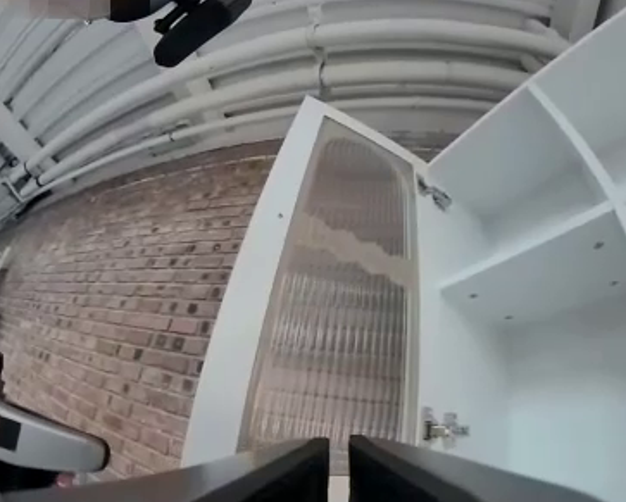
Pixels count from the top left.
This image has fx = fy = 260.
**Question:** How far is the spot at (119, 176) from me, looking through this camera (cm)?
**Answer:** 163.6 cm

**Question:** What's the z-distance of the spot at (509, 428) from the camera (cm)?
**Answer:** 32.6 cm

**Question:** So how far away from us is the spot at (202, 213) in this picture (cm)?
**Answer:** 108.4 cm

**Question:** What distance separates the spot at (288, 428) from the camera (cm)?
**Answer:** 21.3 cm

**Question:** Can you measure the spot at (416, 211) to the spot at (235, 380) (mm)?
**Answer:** 411 mm

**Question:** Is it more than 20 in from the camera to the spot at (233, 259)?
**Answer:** yep

